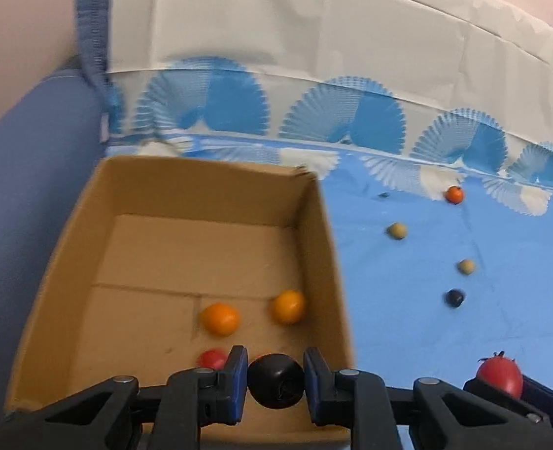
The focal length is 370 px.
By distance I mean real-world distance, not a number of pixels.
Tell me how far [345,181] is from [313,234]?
260mm

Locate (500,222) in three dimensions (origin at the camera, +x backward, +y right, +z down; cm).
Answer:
(-67.3, 47.1, -1.8)

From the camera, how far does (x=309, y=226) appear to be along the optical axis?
465 mm

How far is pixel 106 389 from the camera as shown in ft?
0.277

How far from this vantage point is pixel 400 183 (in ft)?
2.297

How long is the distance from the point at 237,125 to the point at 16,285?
0.507 meters

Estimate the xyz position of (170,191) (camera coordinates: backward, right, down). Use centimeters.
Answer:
(-48.7, -14.4, -4.7)

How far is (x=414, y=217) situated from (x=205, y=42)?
49.7 centimetres

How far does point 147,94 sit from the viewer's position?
0.632 meters

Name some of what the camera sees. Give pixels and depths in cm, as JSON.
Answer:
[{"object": "black round fruit", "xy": [276, 379], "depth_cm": 12.2}, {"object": "open cardboard box", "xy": [169, 173], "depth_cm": 46.8}, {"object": "orange-red tomato", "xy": [453, 194], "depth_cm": 67.8}, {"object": "dark fruit", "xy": [455, 298], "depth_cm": 49.4}, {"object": "blue patterned cloth", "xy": [509, 331], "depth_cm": 47.0}]

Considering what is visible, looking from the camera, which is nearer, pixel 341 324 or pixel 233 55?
pixel 341 324

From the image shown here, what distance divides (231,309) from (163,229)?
178 mm

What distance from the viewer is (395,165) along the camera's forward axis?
74.0 cm

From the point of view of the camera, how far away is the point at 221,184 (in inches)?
19.03

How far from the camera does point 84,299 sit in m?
0.380

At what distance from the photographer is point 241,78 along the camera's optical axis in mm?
657

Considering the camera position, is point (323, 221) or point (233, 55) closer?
point (323, 221)

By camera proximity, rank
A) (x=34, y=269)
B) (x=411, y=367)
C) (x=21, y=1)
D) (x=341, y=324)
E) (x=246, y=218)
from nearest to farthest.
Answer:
1. (x=341, y=324)
2. (x=34, y=269)
3. (x=411, y=367)
4. (x=246, y=218)
5. (x=21, y=1)
